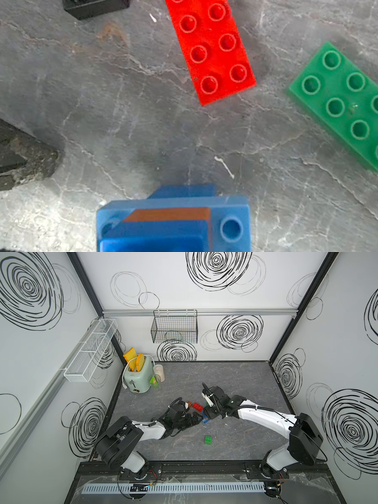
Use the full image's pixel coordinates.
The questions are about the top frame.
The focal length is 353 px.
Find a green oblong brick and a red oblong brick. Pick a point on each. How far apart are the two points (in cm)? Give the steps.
Green oblong brick: at (355, 106), depth ≈ 18.2 cm
Red oblong brick: at (208, 34), depth ≈ 18.8 cm
Offset across the image ≈ 8.4 cm
Depth offset = 18.8 - 18.2 = 0.6 cm
Total distance = √(offset across the image² + depth offset²) = √(8.4² + 0.6²) = 8.4 cm
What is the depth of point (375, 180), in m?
0.200
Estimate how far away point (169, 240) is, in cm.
11.4
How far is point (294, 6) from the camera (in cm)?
20.7
